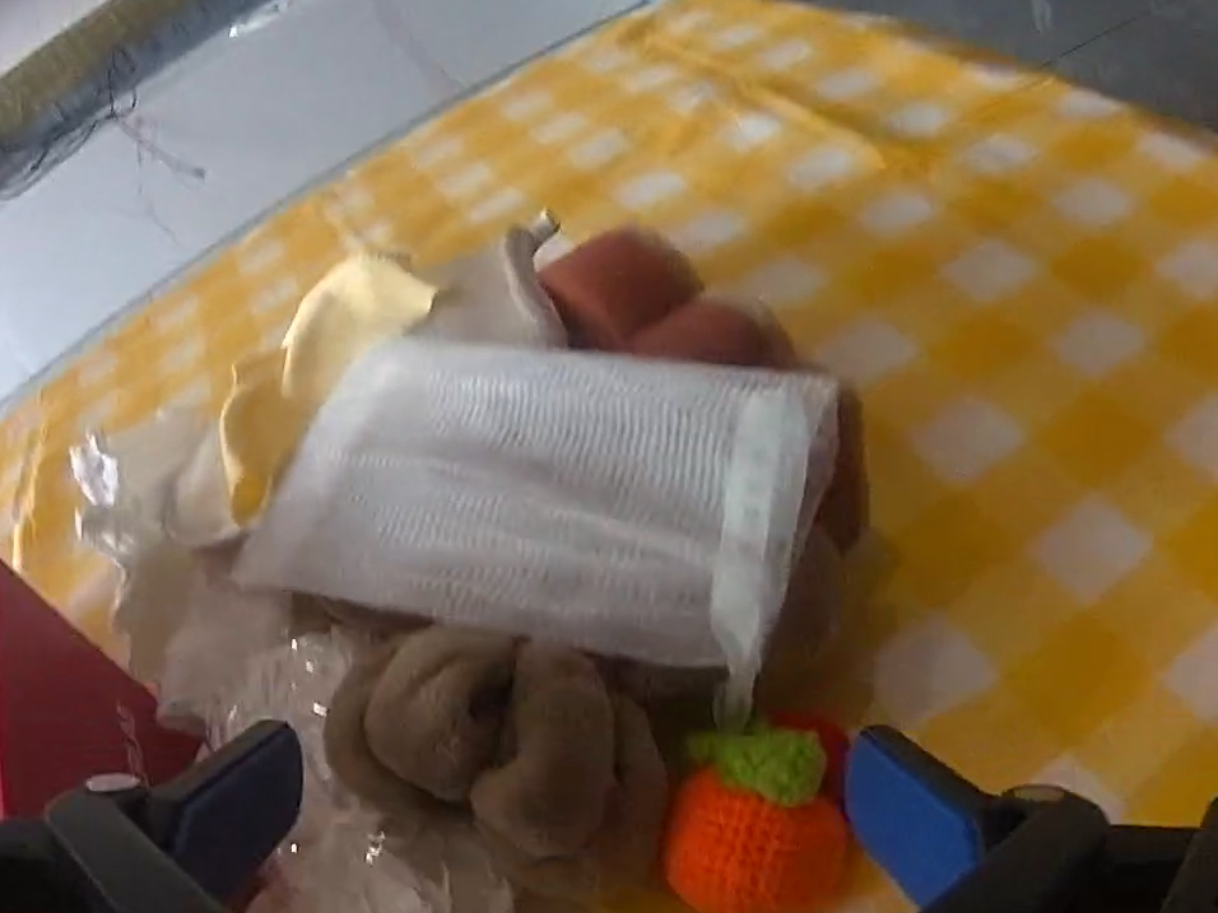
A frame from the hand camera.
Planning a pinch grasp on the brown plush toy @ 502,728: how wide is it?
4 centimeters
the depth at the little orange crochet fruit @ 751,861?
19 centimeters
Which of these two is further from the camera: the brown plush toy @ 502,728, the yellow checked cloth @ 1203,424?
The yellow checked cloth
